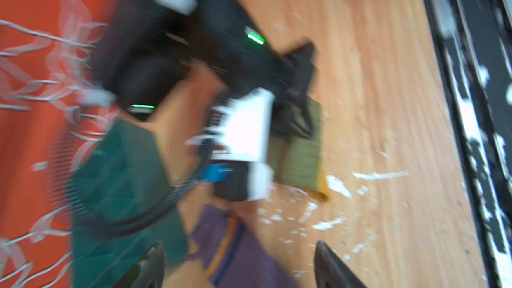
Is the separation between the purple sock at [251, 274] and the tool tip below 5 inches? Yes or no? No
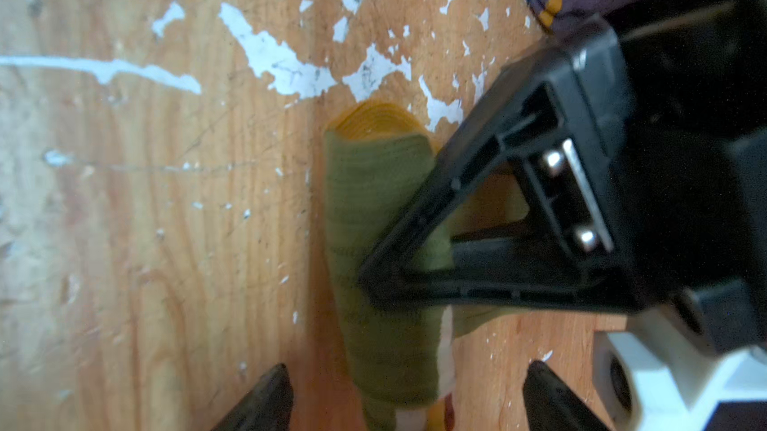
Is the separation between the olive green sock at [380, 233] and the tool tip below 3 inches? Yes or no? Yes
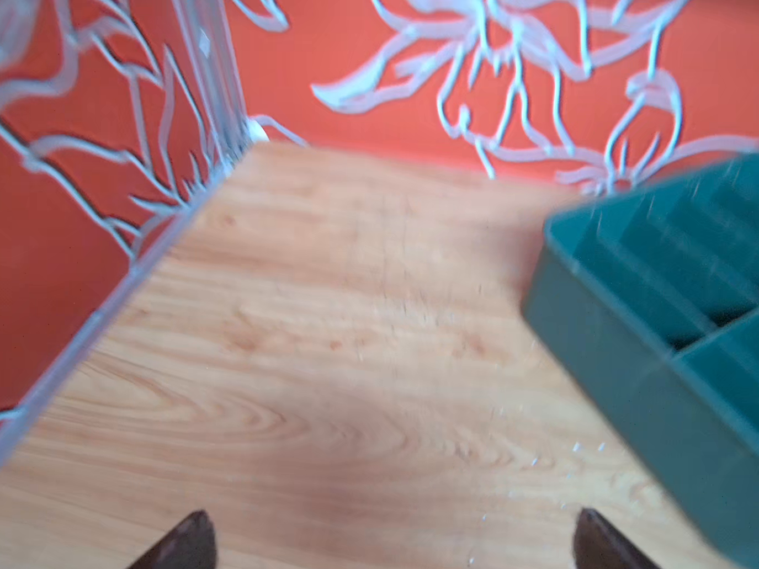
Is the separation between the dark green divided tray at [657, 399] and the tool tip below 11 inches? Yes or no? Yes
